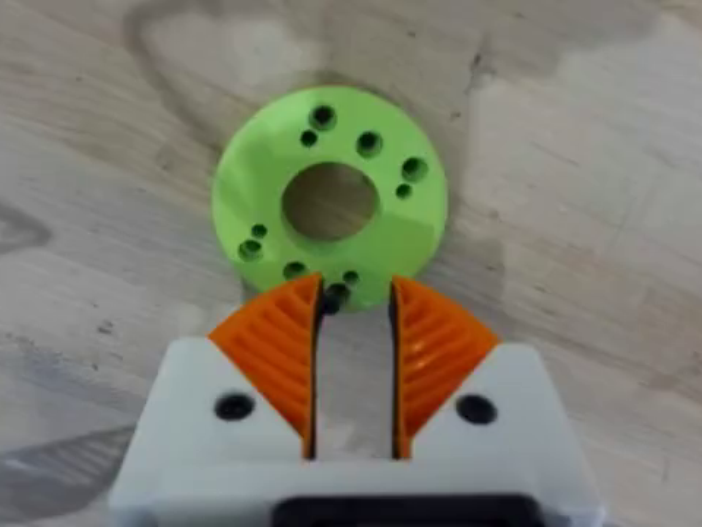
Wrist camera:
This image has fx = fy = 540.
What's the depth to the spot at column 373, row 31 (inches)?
Depth: 7.6 in.
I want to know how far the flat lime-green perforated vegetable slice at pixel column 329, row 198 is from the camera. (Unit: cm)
It's about 21.6 cm away.
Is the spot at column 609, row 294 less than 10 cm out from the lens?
No
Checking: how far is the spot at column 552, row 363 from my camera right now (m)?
Depth: 0.254 m.
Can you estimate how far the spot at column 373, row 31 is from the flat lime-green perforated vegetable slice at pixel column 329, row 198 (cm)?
I get 6.4 cm.
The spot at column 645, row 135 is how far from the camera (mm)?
That's 213 mm.
